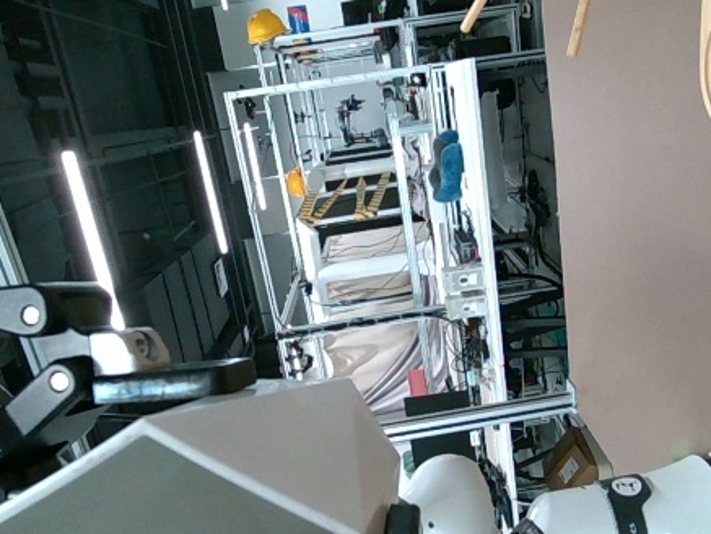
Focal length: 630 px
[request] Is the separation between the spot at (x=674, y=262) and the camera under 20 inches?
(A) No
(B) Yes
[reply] A
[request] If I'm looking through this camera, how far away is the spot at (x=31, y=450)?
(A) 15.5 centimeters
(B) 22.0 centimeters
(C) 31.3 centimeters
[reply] B
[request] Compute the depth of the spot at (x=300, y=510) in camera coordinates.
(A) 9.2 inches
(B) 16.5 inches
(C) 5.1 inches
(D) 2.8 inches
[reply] C
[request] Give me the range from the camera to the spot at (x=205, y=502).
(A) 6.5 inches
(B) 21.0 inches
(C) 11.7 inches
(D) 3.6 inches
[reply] A
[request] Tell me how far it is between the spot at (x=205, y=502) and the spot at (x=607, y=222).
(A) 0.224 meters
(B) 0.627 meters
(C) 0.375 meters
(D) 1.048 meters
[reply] D
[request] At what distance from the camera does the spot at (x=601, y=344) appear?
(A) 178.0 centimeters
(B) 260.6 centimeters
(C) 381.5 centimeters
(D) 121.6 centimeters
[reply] D
